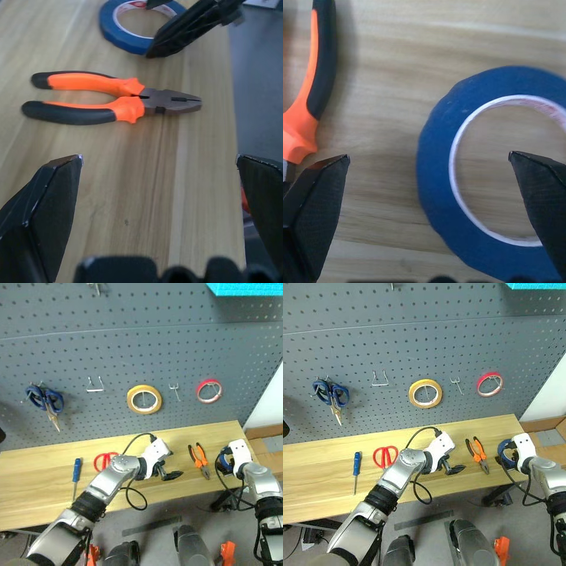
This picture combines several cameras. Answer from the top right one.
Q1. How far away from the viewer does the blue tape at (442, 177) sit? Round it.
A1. 5 inches

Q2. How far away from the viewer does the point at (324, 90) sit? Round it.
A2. 5 inches

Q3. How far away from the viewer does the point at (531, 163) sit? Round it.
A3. 4 inches

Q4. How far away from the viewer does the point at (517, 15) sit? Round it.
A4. 6 inches

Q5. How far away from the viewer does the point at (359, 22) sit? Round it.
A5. 6 inches

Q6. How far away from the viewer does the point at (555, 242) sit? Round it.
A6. 3 inches

